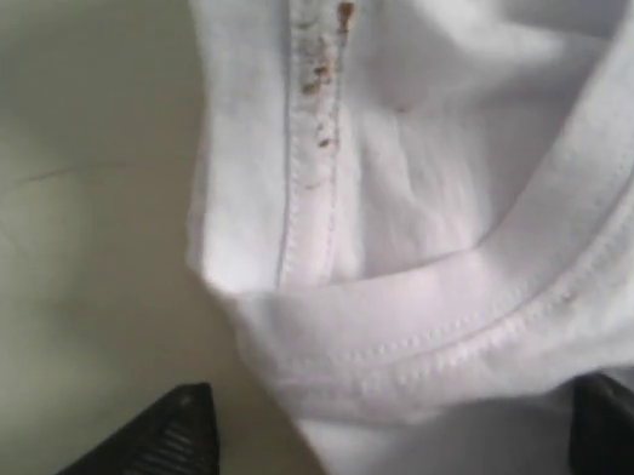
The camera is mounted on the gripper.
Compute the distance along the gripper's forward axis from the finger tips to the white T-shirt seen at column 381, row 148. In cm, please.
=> 2.3
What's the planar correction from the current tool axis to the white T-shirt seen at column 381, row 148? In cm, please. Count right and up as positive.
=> [-0.3, 5.1]
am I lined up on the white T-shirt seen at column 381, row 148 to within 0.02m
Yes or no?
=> No
